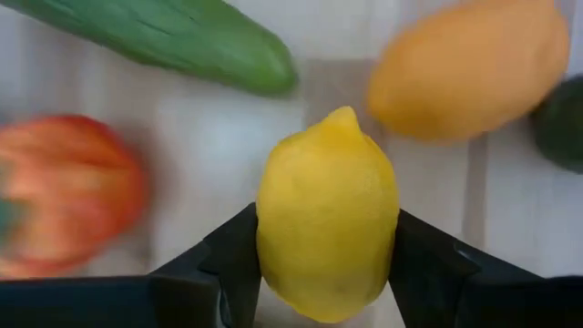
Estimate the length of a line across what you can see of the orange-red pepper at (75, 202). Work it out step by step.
Physical span ≈ 7.5 cm
Endpoints: (75, 115), (75, 268)
Apparent span = 268 − 115 = 153 px
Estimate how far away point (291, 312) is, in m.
0.18
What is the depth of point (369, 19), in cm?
16.0
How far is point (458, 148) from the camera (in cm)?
16.1
